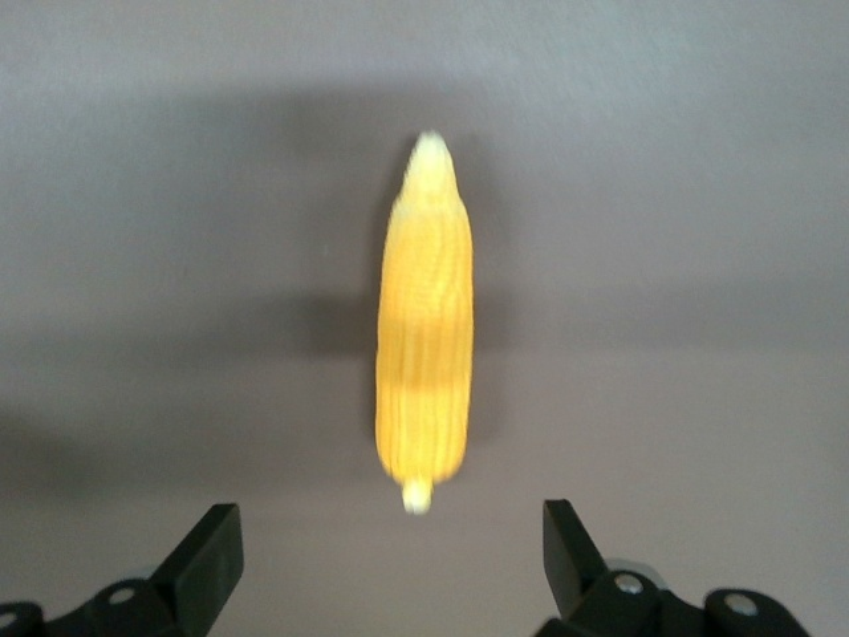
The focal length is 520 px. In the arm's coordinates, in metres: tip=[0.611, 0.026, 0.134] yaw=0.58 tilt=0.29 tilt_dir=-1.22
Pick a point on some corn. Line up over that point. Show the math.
Corn: at (425, 345)
Going straight down, the gripper lands at: (416, 365)
Error right in the image ≈ 0.005 m
Error up in the image ≈ 0.011 m
Image right, in the arm's axes = (cos(yaw), sin(yaw)) = (cos(0.58), sin(0.58)) = (0.836, 0.548)
Image up, in the arm's axes = (-sin(yaw), cos(yaw)) = (-0.548, 0.836)
Move = error right × image right + error up × image up = 0.005 × (0.836, 0.548) + 0.011 × (-0.548, 0.836) = (-0.002, 0.012) m
New position = tip + move = (0.611, 0.026) + (-0.002, 0.012) = (0.609, 0.038) m
Length of the move = √((-0.002)² + 0.012²) = 0.012 m
Lined up before the move (within 0.02 m)? 0.012 < 0.02, so yes
